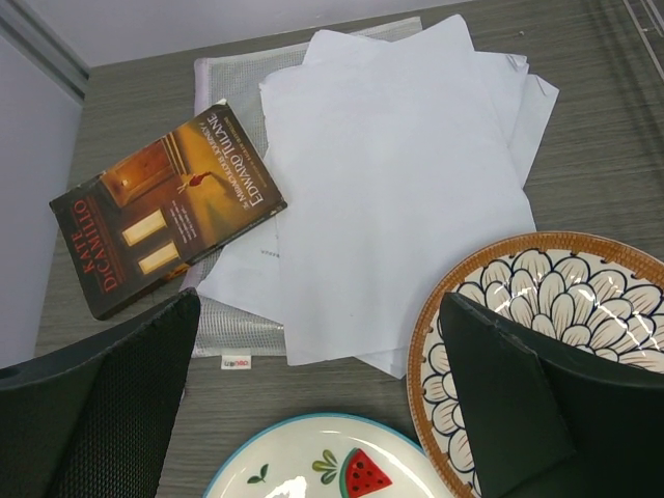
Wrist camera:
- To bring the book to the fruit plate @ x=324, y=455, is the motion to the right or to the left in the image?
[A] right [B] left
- A
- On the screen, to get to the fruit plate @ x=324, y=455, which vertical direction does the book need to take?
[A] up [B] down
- B
